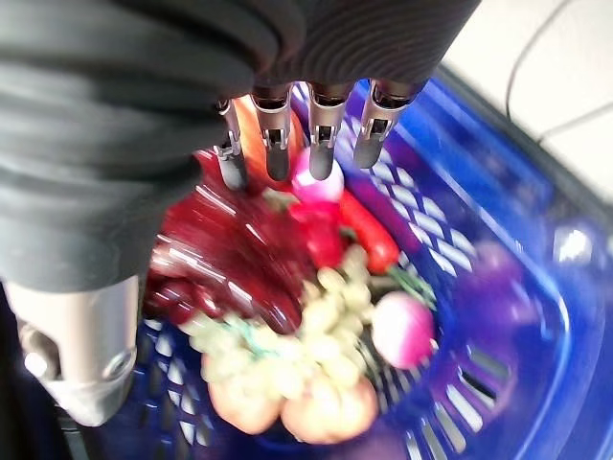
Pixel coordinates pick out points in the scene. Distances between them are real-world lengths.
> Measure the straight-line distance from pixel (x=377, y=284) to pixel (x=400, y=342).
0.065 meters
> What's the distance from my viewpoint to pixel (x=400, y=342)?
0.316 meters
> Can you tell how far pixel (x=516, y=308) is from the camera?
0.203 meters
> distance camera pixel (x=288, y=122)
0.151 meters
